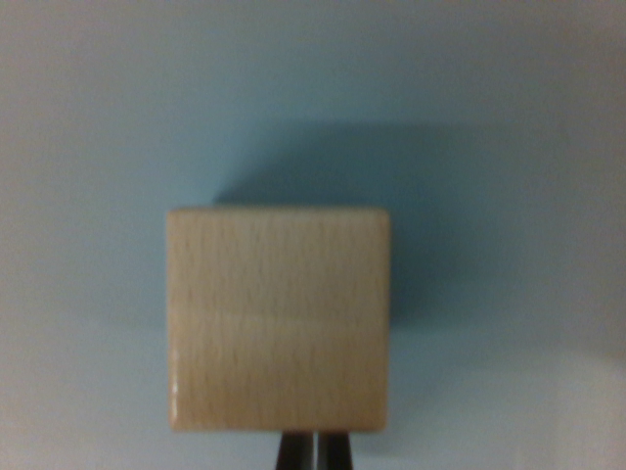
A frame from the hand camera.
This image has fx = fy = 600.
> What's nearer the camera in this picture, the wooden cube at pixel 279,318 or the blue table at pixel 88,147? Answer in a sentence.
In the comparison between the wooden cube at pixel 279,318 and the blue table at pixel 88,147, the closer to the camera is the wooden cube.
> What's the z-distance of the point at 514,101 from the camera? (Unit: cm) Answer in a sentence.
The point at 514,101 has a depth from the camera of 15.8 centimetres.
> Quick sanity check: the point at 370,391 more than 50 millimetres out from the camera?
yes
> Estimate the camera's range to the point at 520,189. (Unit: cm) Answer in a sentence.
The camera is separated from the point at 520,189 by 16.0 centimetres.
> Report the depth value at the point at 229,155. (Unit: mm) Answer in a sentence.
From the lens, the point at 229,155 is about 159 millimetres away.
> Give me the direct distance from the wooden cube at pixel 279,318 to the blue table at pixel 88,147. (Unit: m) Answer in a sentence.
The blue table at pixel 88,147 lies at a distance from the wooden cube at pixel 279,318 of about 0.079 metres.
